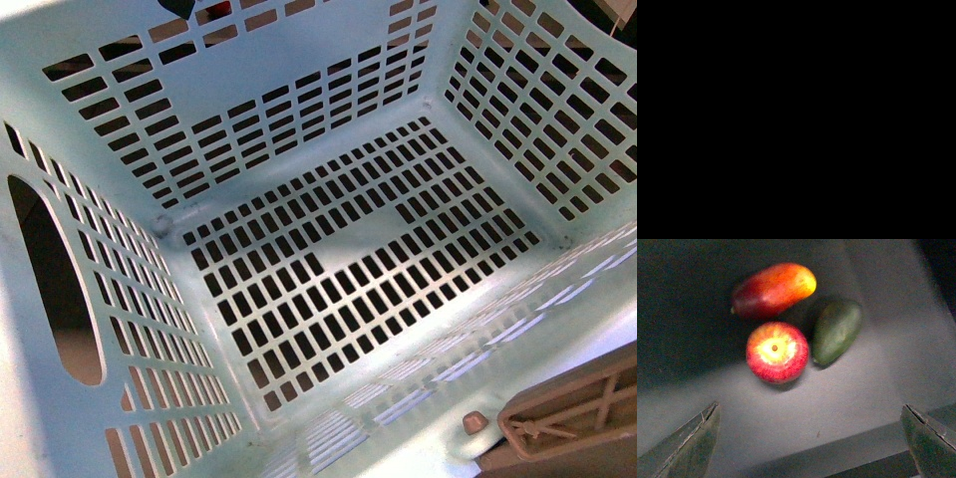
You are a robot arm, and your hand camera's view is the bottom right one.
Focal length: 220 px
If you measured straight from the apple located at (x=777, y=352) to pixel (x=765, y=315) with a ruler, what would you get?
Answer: roughly 6.2 centimeters
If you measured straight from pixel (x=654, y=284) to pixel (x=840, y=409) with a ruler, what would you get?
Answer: roughly 30.6 centimeters
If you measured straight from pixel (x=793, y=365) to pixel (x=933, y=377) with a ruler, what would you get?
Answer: roughly 19.6 centimeters
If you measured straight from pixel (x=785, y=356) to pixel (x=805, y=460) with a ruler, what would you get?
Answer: roughly 13.6 centimeters
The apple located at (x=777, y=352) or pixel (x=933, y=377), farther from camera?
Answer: pixel (x=933, y=377)
